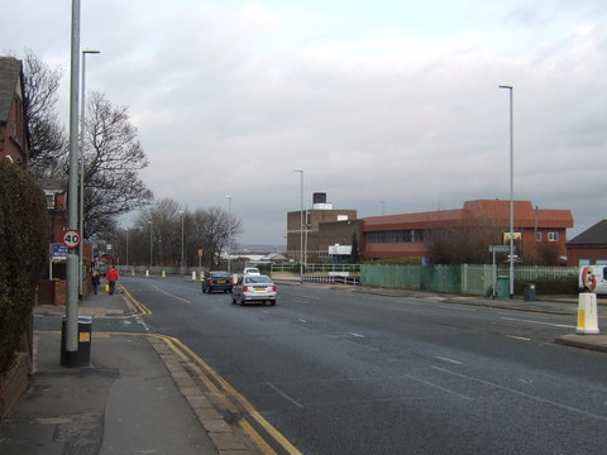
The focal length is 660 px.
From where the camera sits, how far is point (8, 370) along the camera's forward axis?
7.47 metres

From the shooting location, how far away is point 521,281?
40269 millimetres

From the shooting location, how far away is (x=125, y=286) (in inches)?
2219

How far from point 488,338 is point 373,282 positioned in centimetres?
4020

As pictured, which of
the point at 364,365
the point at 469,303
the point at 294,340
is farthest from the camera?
the point at 469,303

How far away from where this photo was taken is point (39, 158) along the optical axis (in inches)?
1909

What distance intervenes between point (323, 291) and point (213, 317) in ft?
85.2

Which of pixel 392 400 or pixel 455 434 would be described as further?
pixel 392 400

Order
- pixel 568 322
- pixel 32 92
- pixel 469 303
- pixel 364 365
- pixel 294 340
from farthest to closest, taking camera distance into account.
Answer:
pixel 32 92 > pixel 469 303 > pixel 568 322 > pixel 294 340 > pixel 364 365

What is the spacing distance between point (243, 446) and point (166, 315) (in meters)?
19.4

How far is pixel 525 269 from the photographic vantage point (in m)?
41.1

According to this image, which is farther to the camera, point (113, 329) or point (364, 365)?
point (113, 329)

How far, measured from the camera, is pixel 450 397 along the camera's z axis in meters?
9.39

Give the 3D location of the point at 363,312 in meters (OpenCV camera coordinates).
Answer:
(2.37, 3.38, 26.03)

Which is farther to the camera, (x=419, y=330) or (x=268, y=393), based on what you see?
(x=419, y=330)

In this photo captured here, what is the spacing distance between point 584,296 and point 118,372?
37.8 feet

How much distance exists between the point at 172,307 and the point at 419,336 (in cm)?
1523

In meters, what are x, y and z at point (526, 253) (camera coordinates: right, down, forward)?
(20.57, 2.41, 61.04)

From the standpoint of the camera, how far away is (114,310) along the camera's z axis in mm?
26610

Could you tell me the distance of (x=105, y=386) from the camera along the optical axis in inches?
385

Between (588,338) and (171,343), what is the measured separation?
9.95 m

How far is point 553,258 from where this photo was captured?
54.1 metres

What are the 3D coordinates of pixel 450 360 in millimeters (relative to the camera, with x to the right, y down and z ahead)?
(2897, 2627, 12950)
